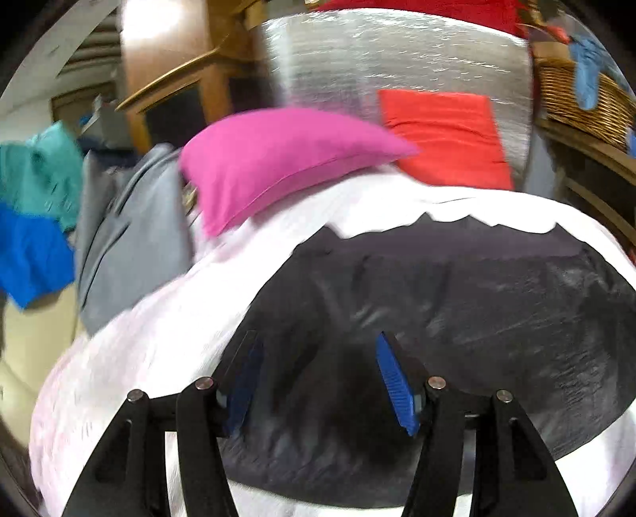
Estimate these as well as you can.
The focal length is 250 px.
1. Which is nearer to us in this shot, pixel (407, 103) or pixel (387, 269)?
Pixel (387, 269).
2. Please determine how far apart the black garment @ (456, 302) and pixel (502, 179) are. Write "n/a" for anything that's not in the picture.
592 mm.
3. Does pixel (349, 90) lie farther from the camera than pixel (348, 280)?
Yes.
